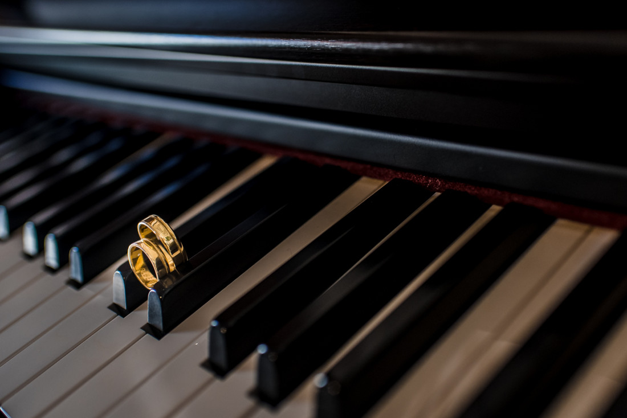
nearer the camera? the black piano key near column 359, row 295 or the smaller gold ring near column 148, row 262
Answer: black piano key
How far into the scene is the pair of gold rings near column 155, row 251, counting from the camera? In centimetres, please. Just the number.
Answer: 29.0
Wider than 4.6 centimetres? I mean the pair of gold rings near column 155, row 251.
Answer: No.
